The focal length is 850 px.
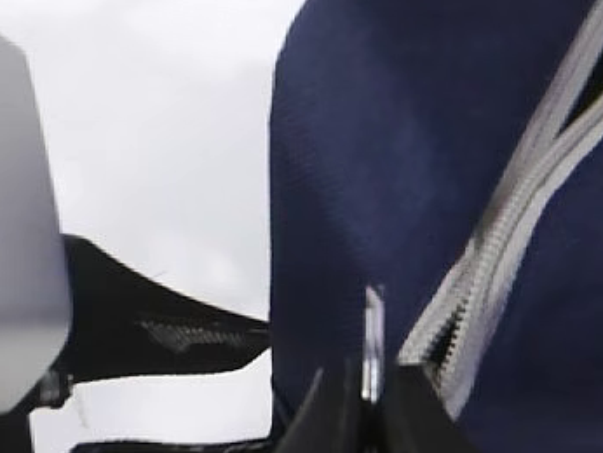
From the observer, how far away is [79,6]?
52.8 cm

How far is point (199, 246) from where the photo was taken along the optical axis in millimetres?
441

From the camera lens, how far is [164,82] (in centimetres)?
49.1

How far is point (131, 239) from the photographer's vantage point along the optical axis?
1.474 feet

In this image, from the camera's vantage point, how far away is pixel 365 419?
0.342ft

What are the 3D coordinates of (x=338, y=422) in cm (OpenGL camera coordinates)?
(0.4, -2.3, -9.8)

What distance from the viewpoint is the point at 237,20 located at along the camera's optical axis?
1.654 ft

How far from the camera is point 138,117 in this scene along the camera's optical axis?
484 mm

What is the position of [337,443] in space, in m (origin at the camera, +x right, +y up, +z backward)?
(0.004, -0.024, -0.094)

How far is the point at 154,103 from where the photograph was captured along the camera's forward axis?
0.49 metres

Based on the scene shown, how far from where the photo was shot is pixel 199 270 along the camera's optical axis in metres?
0.43

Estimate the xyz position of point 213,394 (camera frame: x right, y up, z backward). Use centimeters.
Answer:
(-4.1, -7.9, -40.3)
